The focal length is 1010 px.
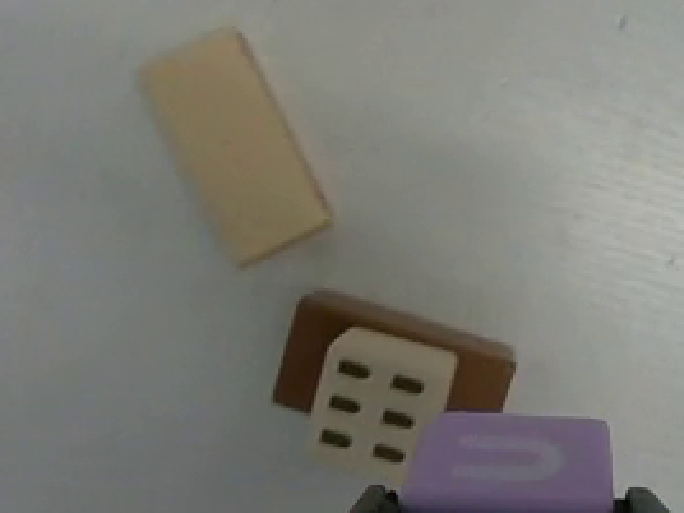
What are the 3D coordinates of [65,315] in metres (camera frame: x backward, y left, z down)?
(-0.308, 0.079, 0.018)

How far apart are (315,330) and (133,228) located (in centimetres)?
6.9

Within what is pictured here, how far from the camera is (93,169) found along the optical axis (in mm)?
305

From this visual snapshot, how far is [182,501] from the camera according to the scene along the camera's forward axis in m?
0.305

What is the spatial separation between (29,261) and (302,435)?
9.3cm

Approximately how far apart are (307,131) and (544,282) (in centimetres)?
8.0

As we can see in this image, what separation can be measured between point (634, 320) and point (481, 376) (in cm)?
5.4

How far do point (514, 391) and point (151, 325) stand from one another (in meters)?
0.107

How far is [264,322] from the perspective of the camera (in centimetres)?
29.9

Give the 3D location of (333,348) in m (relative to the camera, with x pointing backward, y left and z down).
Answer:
(-0.240, 0.002, 0.022)

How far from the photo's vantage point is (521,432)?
0.486ft

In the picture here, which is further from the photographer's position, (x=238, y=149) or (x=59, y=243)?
(x=59, y=243)

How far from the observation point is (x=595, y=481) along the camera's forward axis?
131mm

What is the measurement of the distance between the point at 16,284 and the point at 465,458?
20.3 centimetres

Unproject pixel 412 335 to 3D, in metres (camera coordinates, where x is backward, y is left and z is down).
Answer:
(-0.264, -0.019, 0.021)

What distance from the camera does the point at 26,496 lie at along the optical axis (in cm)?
31.3

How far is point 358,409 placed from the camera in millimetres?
240

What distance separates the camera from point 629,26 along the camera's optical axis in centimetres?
27.8

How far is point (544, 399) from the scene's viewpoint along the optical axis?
0.286 meters
